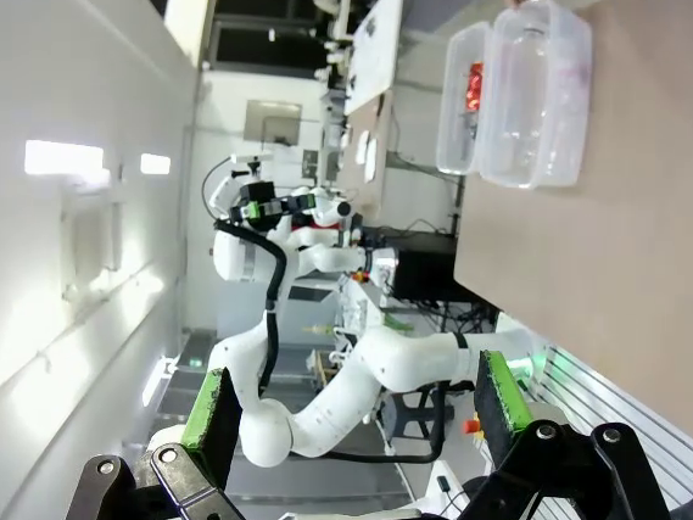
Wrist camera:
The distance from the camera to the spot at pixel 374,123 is 2.1 m.
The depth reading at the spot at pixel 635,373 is 0.5 m.
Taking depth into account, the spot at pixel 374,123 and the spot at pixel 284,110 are 3.4 m apart.
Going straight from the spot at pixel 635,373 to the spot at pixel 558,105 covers 0.4 m.
